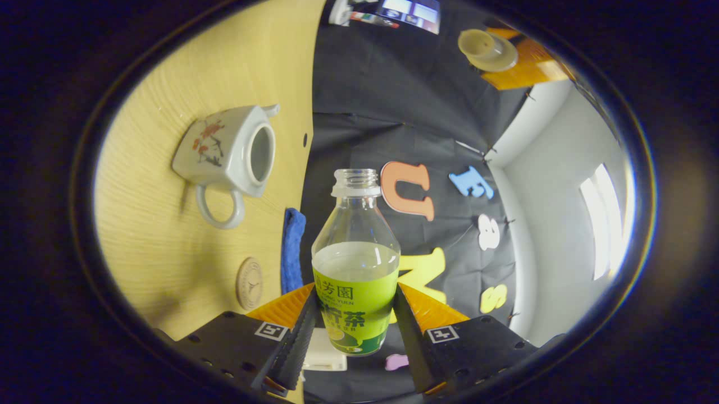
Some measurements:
The distance between the lens and pixel x=492, y=142 is 113.3 cm.
The range from the camera to pixel x=358, y=255 is 9.8 cm.
In this image, the depth of pixel x=408, y=329 is roughly 8.0 cm.
The Euclidean distance from pixel x=358, y=255 to pixel x=408, y=329 measures 6.2 cm.
Measured from the camera, pixel x=284, y=242 is 39.9 cm away.
When pixel x=364, y=327 and pixel x=317, y=160 are compared by distance to the camera, the closer is pixel x=364, y=327.
